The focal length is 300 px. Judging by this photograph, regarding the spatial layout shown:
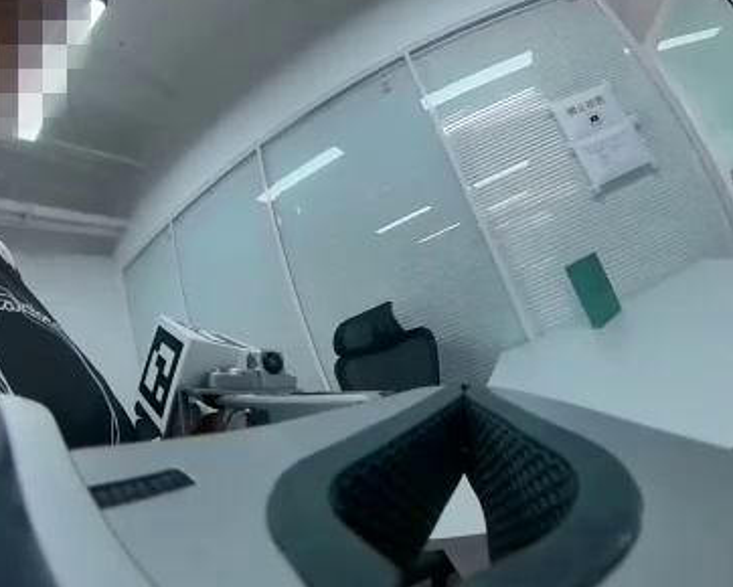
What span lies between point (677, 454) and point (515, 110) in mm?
1558

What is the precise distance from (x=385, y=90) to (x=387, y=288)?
109.4 centimetres

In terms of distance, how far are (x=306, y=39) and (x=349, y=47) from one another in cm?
42.3

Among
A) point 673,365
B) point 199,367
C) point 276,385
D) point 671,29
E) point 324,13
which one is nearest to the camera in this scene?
point 199,367

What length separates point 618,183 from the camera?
0.962 m

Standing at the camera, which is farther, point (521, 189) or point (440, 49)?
point (440, 49)

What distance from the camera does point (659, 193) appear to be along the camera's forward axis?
870 millimetres

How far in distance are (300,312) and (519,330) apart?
1194mm

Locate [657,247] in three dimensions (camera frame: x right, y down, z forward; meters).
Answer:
(1.217, -0.154, 0.905)

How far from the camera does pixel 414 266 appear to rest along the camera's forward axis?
1.479m

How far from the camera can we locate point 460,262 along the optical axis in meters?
1.361

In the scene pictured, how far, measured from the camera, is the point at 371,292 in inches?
63.23

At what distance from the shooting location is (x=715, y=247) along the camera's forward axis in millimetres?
754

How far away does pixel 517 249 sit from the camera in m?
1.226

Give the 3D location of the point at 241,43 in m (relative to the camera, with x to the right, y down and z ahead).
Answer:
(-1.169, -1.920, 2.071)

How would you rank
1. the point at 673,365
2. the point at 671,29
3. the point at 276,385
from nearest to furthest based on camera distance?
the point at 276,385 < the point at 673,365 < the point at 671,29

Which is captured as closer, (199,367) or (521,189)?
(199,367)

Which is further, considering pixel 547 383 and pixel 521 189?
pixel 521 189

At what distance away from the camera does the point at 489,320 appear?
1.319m

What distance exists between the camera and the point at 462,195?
1329 mm

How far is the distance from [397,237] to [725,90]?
1979 millimetres

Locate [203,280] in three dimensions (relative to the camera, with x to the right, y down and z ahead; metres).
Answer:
(-1.212, -0.068, 2.320)

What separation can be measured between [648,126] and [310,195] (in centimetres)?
183.0
